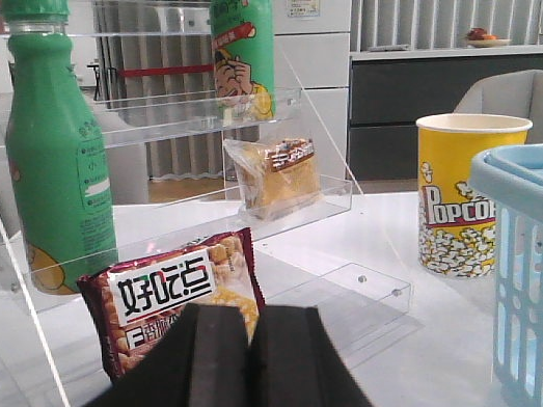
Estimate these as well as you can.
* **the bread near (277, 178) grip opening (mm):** 80
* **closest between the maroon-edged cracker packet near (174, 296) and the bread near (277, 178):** maroon-edged cracker packet
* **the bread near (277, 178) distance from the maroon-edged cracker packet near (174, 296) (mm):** 170
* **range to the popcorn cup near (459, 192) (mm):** 560
